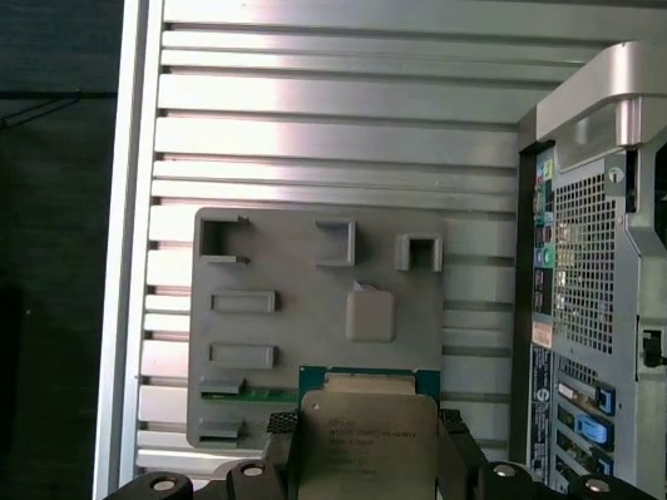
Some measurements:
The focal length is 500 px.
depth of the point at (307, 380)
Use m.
~0.174 m

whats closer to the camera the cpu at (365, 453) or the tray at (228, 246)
The cpu

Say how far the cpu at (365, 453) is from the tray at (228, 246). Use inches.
~12.0 in

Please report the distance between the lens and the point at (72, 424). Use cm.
~127.6 cm

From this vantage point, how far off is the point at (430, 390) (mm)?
~168 mm

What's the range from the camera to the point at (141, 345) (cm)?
~44.2 cm

